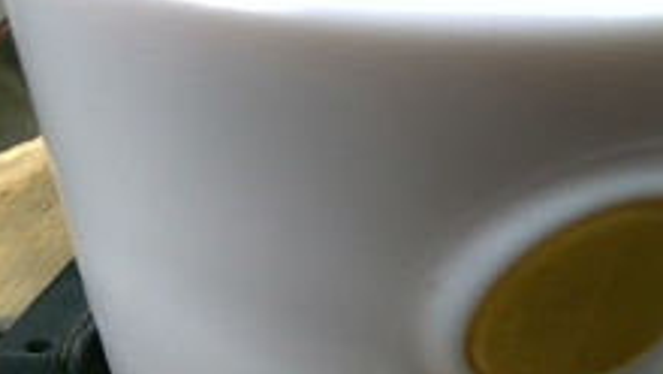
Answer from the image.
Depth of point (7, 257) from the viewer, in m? Around 0.180 metres.
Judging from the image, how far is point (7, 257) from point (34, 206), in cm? Around 1.7 centimetres.
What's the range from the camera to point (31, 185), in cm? It's 17.5 centimetres away.
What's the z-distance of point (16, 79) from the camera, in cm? Roughly 16.4 centimetres.
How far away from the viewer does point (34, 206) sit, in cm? Close to 17.9 centimetres.
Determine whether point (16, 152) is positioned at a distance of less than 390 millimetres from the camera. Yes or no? yes
